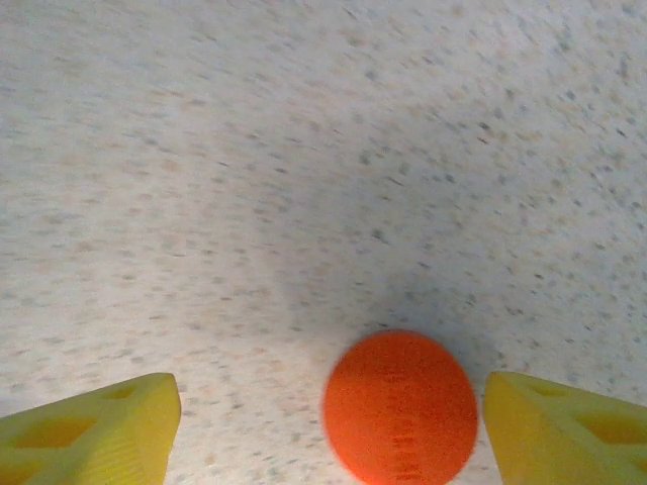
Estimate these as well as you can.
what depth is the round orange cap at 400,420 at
5.0 in.

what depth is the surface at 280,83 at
6.8 in.

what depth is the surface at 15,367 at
7.0 in.

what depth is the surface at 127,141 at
7.2 in.

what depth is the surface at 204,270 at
6.5 in.

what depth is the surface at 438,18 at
6.4 in.

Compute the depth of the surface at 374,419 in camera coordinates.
5.1 in.

